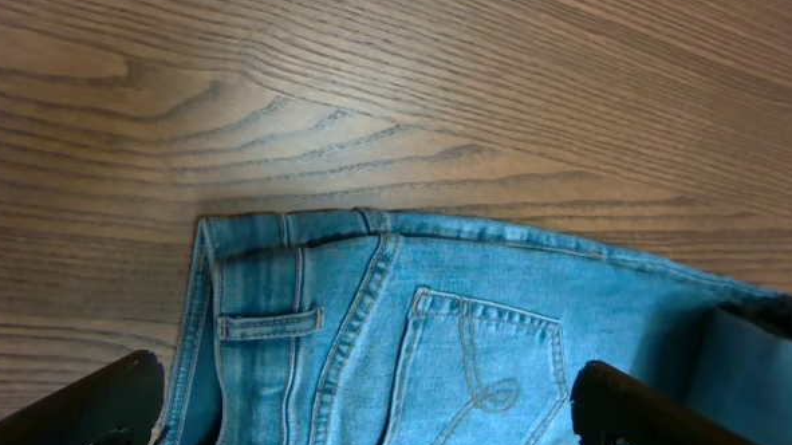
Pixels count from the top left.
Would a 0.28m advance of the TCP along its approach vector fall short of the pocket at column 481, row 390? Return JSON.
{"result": false}
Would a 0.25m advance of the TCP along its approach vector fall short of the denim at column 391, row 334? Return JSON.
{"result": false}
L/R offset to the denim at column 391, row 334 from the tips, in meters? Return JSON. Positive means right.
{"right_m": 0.011}
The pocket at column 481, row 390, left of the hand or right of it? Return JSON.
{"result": "right"}
